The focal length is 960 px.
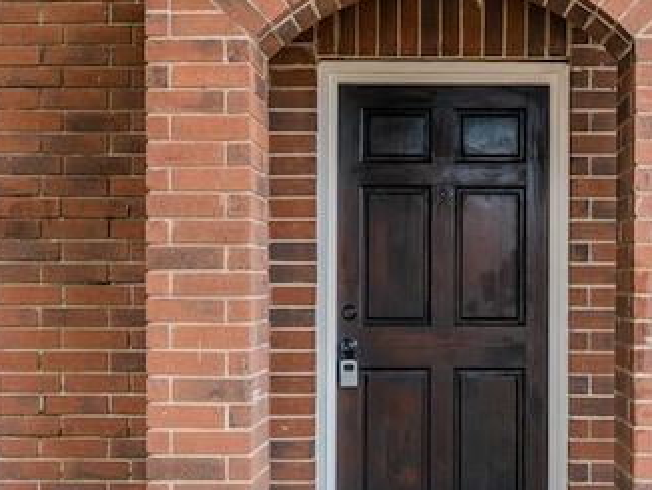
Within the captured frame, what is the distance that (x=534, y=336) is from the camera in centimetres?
403

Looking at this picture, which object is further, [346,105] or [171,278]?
[346,105]

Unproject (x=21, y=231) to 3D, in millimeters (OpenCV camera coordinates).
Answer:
(-1198, -47, 3984)

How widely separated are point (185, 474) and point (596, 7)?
6.71ft

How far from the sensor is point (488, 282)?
4.07 meters

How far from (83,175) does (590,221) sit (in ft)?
6.70

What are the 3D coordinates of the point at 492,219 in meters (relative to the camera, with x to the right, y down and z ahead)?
(0.71, -0.11, 4.07)

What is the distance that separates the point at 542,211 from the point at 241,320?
4.92ft

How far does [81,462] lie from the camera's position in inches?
155

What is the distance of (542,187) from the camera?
4.03 meters

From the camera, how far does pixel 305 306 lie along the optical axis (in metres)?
3.94

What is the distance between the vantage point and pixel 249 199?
3239 millimetres

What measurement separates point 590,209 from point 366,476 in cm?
149

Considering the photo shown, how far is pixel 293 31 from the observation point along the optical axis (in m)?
3.41

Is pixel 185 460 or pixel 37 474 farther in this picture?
pixel 37 474

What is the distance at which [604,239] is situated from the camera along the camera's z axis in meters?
3.82

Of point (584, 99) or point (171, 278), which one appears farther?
point (584, 99)

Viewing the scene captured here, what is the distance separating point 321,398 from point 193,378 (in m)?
0.91

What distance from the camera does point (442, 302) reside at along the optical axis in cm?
409

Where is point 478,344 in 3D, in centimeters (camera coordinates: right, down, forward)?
(65, 43, 407)

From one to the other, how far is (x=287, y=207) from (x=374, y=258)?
45cm
